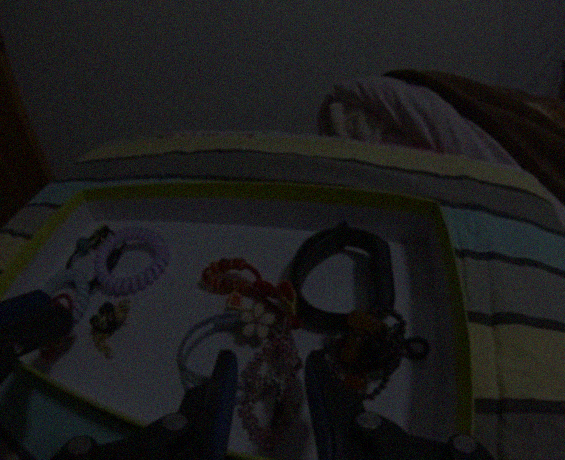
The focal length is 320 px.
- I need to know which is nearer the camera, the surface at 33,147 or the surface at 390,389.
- the surface at 390,389
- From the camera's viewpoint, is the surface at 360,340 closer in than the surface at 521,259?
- yes
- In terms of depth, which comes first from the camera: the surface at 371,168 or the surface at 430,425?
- the surface at 430,425
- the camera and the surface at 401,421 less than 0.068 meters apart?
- no
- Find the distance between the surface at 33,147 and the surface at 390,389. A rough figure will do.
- approx. 1.05 meters
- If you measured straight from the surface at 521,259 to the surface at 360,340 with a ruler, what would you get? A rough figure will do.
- approx. 0.14 meters
